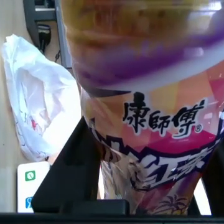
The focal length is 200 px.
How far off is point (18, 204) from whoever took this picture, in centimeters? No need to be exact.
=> 36 centimeters.
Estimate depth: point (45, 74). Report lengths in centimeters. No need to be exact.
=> 64 centimeters.
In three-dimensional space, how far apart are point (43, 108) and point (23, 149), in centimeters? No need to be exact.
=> 25 centimeters.
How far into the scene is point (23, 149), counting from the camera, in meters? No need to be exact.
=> 0.45 meters.
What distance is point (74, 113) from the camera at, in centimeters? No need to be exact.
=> 67 centimeters.
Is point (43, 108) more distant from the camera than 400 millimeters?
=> Yep.
